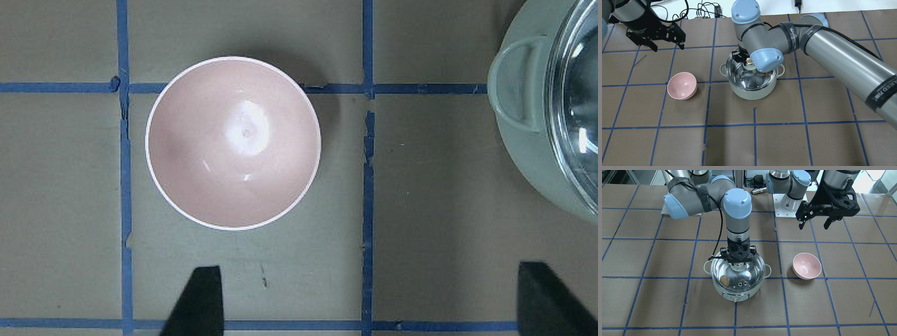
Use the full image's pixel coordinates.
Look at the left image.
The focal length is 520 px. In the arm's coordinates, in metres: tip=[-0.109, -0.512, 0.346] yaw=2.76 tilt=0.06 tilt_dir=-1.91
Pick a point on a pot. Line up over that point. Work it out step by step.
Pot: pixel (524, 116)
Spot straight below the gripper: (340, 138)
Offset right in the image ≈ 0.141 m
Offset up in the image ≈ 0.029 m
Image right, in the arm's axes = (cos(yaw), sin(yaw)) = (cos(2.76), sin(2.76)) = (-0.928, 0.372)
Image up, in the arm's axes = (-sin(yaw), cos(yaw)) = (-0.372, -0.928)
Move = offset right × image right + offset up × image up = 0.141 × (-0.928, 0.372) + 0.029 × (-0.372, -0.928) = (-0.142, 0.026) m
Target = tip + move = (-0.109, -0.512) + (-0.142, 0.026) = (-0.251, -0.486) m
Length of the move = √((-0.142)² + 0.026²) = 0.144 m
Lined up before the move (within 0.02 m)? 0.144 ≥ 0.02, so no
